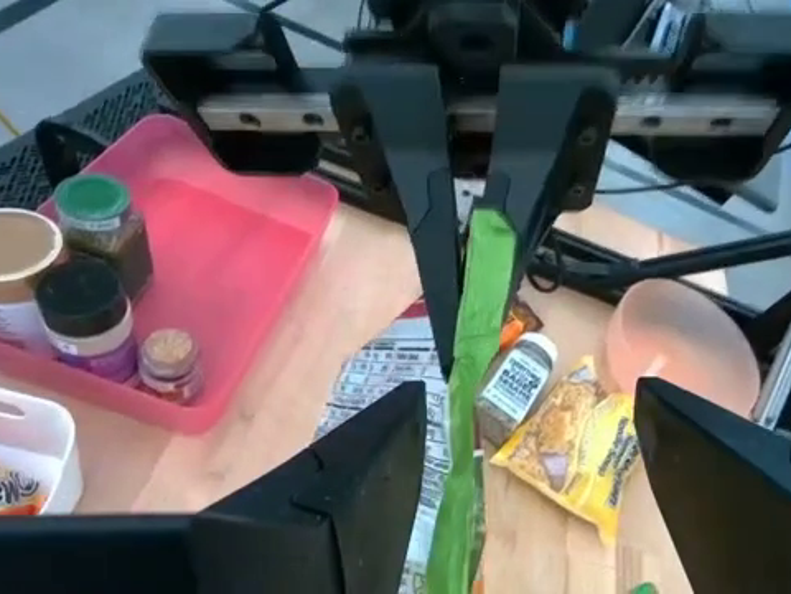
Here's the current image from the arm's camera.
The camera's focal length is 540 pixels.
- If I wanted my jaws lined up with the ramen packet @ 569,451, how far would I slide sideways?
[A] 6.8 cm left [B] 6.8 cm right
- B
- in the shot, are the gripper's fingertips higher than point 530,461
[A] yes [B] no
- A
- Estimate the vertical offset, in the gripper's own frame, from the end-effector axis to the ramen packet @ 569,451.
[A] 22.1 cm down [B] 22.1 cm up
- A
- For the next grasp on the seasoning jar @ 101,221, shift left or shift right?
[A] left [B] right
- A
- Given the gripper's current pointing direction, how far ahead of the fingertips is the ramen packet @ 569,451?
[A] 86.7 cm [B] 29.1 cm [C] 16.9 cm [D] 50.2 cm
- B
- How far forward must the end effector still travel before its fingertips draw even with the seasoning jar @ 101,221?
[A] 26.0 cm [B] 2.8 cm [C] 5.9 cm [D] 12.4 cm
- A
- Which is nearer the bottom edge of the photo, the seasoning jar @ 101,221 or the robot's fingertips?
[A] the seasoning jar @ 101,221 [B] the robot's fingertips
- B
